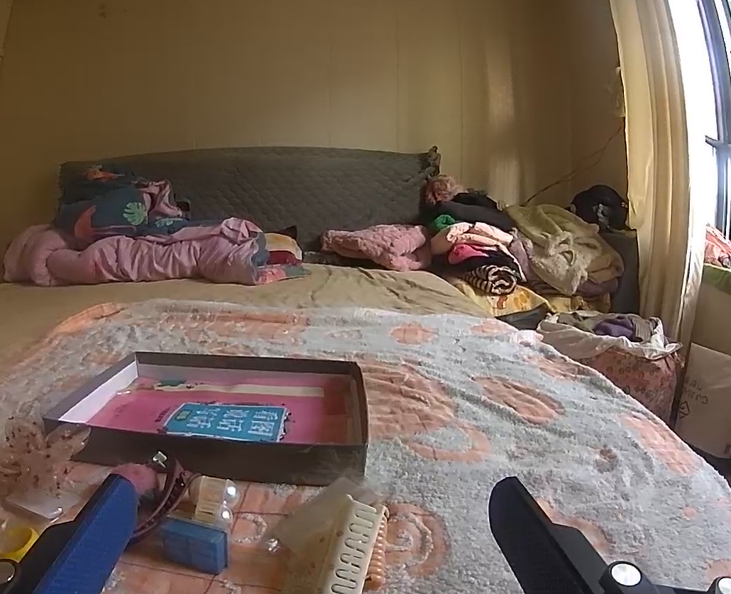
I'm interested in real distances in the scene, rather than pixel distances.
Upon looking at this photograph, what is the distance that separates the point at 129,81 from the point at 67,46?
647 mm

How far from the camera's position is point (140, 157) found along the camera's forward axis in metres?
2.194

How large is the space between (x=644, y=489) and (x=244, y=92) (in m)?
2.587

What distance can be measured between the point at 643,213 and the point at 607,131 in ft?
1.878

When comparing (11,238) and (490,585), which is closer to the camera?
(490,585)

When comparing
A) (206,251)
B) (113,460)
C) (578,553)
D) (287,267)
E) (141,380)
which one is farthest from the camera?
(287,267)

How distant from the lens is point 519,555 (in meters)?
0.084

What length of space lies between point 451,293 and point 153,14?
252.3 cm

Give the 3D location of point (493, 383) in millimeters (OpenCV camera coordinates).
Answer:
(189, 121, 610)

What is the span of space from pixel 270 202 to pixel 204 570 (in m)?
2.135

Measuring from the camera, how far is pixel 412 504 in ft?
1.017

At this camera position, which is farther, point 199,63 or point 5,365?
point 199,63

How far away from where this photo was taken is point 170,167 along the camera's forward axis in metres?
2.173

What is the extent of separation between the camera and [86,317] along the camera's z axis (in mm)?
805

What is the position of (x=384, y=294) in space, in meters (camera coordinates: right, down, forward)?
(0.056, -0.009, 1.300)

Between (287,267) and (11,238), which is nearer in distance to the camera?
(287,267)

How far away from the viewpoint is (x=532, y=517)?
0.273ft

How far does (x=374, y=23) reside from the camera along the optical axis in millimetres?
2303

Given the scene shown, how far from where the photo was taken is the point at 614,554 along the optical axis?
10.00 inches

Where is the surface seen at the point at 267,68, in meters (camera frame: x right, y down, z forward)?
(-0.526, -1.373, 2.286)

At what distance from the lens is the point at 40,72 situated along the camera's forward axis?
205.9 cm

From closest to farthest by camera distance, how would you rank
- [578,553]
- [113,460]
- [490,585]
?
[578,553] → [490,585] → [113,460]

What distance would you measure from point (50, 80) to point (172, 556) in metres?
3.165
